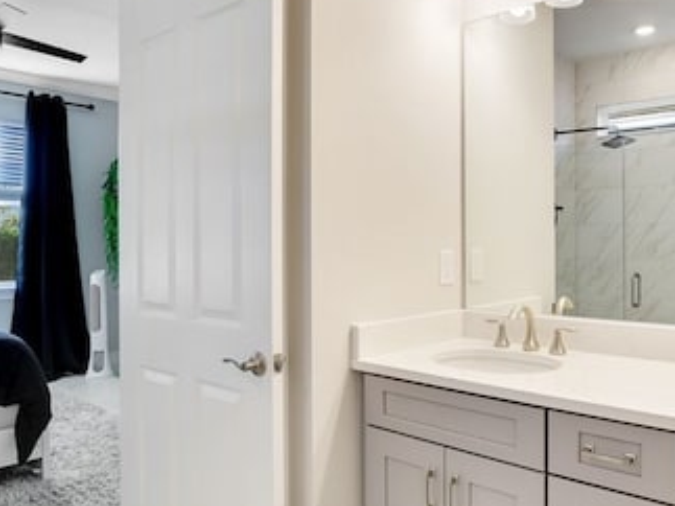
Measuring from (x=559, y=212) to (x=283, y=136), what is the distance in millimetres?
965

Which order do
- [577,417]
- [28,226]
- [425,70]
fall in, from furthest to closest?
[28,226]
[425,70]
[577,417]

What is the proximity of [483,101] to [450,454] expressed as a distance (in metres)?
1.24

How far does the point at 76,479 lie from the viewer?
3.37 m

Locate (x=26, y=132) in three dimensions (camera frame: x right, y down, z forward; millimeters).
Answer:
(-2554, -1027, 5779)

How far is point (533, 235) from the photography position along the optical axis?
80.9 inches

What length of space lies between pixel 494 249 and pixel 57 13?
11.1ft

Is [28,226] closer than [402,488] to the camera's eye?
No

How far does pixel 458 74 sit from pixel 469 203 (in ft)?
1.53

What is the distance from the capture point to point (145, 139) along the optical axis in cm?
212

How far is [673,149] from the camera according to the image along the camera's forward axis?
165cm

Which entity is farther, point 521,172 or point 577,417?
point 521,172

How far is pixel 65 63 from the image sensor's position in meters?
5.26

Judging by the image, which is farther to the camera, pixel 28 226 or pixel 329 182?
pixel 28 226

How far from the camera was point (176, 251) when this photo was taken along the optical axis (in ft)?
6.50

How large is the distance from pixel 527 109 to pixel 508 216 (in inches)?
15.3

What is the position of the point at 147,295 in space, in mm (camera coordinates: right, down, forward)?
(-585, 136, 2114)

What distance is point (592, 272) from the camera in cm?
186

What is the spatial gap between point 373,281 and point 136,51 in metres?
1.11

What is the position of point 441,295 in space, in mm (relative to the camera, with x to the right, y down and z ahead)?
(373, 148, 2078)

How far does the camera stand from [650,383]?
1370 mm

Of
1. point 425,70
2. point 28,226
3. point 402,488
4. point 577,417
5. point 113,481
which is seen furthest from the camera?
point 28,226

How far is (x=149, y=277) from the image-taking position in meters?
2.10
